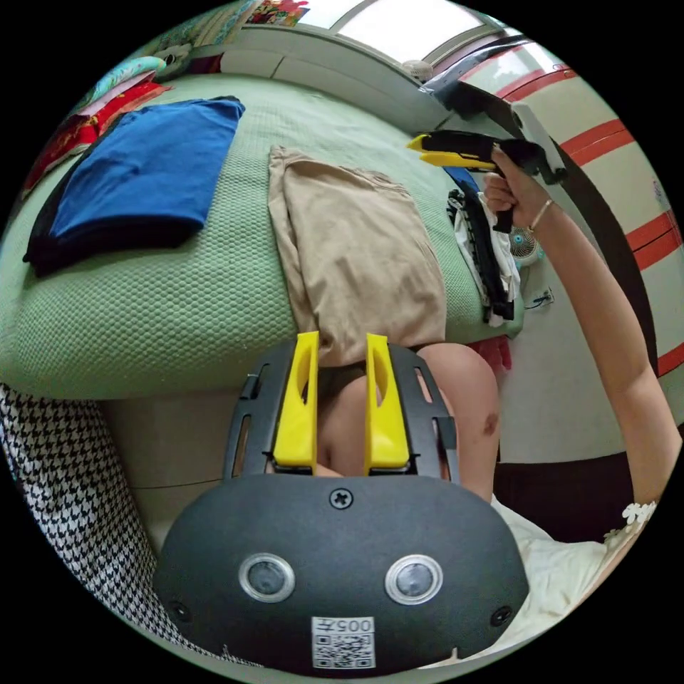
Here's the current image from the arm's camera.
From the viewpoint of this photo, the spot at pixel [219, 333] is 198 mm away.
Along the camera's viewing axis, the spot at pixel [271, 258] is 231 mm out.
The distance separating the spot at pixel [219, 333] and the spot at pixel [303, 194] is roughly 242 mm.
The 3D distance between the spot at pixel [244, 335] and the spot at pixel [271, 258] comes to 103 mm.
